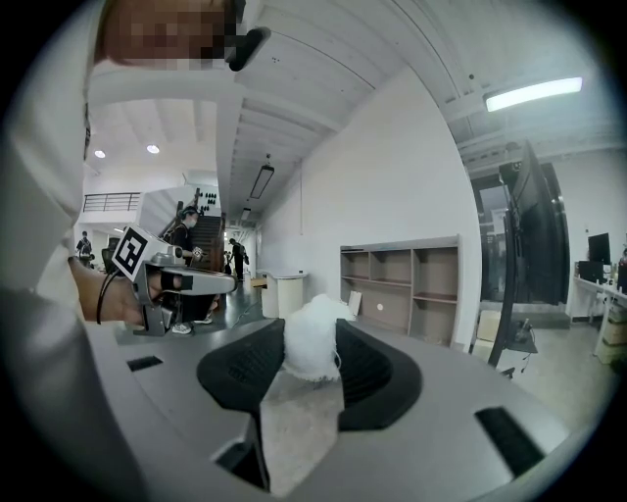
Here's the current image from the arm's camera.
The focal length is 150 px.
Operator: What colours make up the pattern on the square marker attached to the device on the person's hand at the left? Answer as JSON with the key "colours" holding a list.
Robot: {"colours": ["black", "white"]}
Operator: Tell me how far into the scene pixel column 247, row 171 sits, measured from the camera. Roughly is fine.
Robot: around 2.5 meters
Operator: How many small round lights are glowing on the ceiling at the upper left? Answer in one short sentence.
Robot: There are two small round lights glowing there.
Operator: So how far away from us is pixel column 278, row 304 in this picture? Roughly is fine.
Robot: around 1.6 meters
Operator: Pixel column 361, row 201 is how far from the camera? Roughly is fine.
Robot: around 1.3 meters
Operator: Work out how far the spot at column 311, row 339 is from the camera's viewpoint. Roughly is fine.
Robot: around 0.1 meters
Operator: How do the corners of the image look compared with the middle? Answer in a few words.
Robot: Much darker, nearly black
